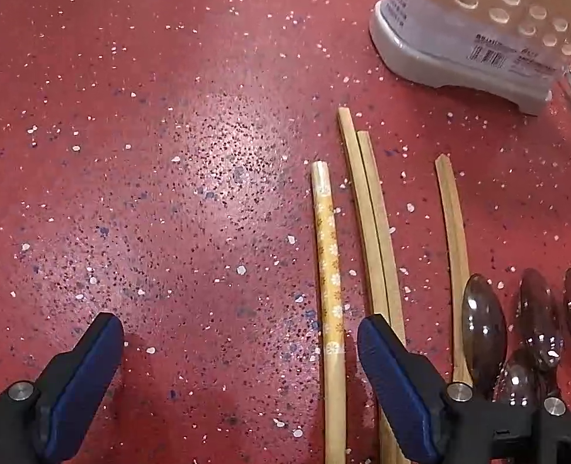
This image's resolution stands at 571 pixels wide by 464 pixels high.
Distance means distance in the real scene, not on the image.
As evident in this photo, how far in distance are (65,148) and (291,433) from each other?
0.16 m

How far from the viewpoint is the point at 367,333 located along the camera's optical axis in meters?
0.11

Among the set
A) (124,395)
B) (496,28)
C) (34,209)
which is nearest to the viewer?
(124,395)

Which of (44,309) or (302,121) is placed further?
(302,121)

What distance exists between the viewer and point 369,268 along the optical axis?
0.14m

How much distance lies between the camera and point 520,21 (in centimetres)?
15.6

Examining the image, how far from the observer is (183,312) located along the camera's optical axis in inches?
5.00

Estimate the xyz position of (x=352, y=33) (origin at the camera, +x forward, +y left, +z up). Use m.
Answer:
(0.226, -0.051, 0.138)

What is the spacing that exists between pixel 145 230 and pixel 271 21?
0.562ft

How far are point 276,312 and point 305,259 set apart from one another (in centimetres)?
2.5

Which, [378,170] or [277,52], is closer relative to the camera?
[378,170]

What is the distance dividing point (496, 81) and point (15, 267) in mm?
296

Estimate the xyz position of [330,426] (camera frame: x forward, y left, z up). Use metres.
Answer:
(0.114, -0.018, -0.068)

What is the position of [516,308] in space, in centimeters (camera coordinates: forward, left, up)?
(15.2, -11.6, -3.8)

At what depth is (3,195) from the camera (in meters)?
0.13

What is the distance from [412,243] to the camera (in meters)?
0.16

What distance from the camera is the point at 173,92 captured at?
17.4cm

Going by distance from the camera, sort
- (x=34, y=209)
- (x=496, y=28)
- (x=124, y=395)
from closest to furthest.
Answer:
(x=124, y=395) → (x=34, y=209) → (x=496, y=28)

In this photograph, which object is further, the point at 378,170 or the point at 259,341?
the point at 378,170

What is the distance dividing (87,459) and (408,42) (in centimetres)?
26.4

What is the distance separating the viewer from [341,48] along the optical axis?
0.21 meters

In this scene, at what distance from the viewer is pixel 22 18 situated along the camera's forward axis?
196 mm
